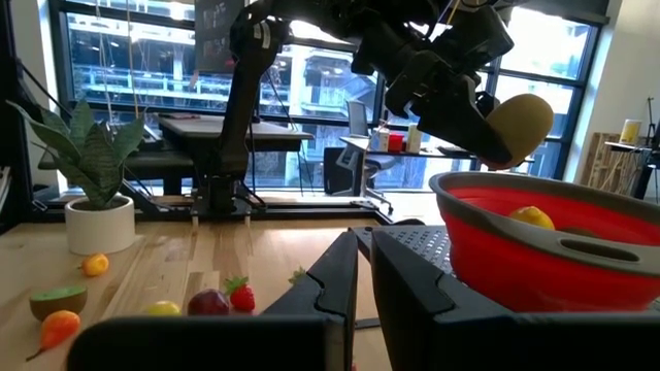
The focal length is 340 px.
Which is at less depth: pixel x=571, y=49 or pixel x=580, y=237? pixel x=580, y=237
Report the point-to-point distance between pixel x=326, y=62 and pixel x=366, y=120. (Unit: mm) 726 millimetres
Please estimate how far pixel x=322, y=247 lies from pixel x=243, y=29. (Unit: mm) 410 millimetres
Compute the depth of pixel x=204, y=268 in camera coordinates. (Unit: mm) 533 millimetres
Which of pixel x=366, y=120 and pixel x=322, y=247 is at the front, depth-wise? pixel x=322, y=247
Camera-to-pixel x=326, y=62 range, in mm? 3448 millimetres
